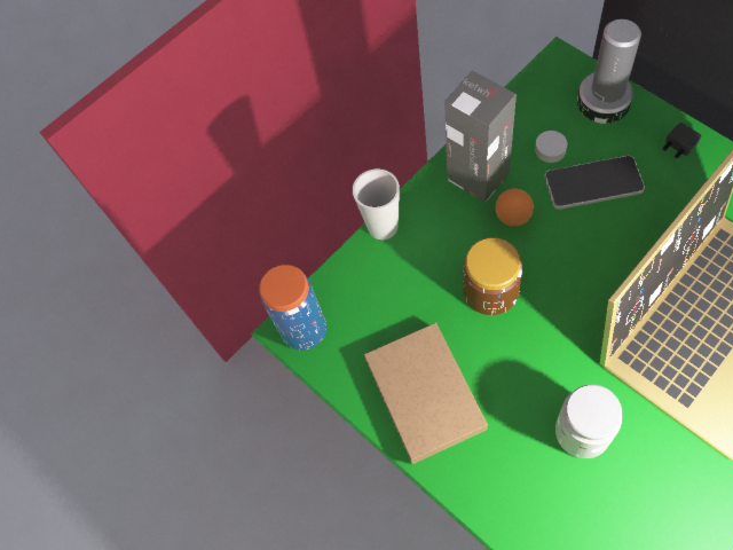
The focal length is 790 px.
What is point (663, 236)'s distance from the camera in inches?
37.14

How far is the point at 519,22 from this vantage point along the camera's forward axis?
2.327 meters

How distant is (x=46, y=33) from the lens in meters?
2.508

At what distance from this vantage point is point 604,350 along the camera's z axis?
1.031m

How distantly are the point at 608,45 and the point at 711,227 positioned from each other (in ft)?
0.994

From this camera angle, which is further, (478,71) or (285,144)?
(478,71)

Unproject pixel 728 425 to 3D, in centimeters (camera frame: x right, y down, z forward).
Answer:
(47.7, 19.8, 101.5)

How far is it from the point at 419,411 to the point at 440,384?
47 mm

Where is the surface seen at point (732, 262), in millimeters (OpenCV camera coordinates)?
(528, -17, 1114)

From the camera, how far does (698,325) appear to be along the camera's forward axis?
3.538ft

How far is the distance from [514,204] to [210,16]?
1.785ft

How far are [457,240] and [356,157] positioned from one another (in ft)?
2.238

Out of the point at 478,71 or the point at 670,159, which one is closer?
the point at 670,159

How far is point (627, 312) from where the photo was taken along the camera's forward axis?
0.990 metres

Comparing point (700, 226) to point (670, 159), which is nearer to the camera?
point (700, 226)

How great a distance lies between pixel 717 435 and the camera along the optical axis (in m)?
1.011

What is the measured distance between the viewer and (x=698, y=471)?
1.006 m

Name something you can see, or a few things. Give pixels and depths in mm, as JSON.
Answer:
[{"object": "laptop", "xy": [716, 320], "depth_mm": 1080}, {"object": "box", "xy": [479, 135], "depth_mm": 1077}, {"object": "ball", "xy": [514, 207], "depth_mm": 1148}, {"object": "jar", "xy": [292, 306], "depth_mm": 1013}]
